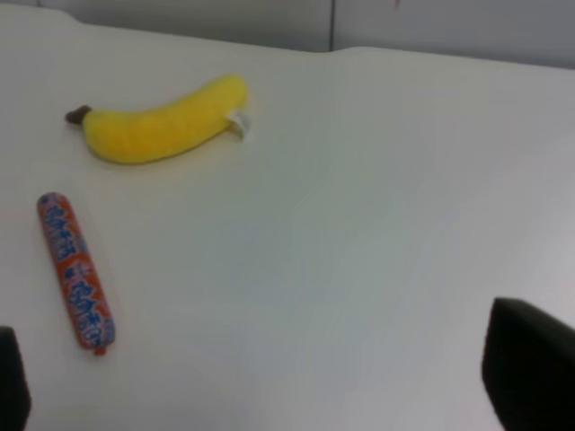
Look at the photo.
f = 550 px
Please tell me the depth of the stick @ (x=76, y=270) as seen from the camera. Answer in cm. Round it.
Roughly 44 cm.
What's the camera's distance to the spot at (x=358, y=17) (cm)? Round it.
Its depth is about 68 cm.
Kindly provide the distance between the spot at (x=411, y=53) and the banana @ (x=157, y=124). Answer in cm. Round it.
approx 33 cm
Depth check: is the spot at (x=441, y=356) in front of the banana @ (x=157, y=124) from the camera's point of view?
Yes.
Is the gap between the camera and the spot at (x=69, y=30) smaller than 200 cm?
Yes.
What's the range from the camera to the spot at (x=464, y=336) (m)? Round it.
I'd estimate 0.42 m.
